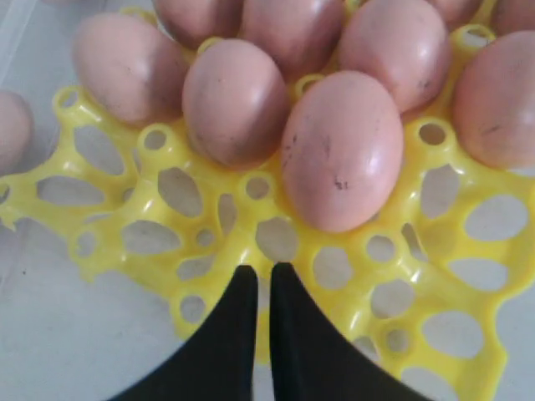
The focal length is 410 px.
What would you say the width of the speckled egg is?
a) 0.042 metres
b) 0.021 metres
a

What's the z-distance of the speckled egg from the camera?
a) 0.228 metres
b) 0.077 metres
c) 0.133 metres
c

